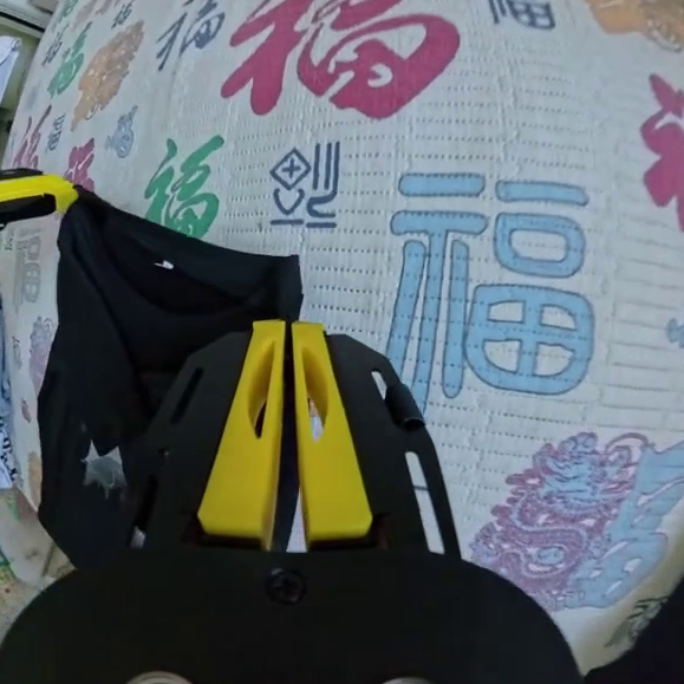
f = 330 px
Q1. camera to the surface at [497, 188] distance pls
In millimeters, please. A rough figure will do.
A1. 201

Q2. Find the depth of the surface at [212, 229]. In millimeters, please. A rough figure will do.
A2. 270

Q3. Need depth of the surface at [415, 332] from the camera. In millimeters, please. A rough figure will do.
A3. 227

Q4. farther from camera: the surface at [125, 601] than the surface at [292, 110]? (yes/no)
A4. No

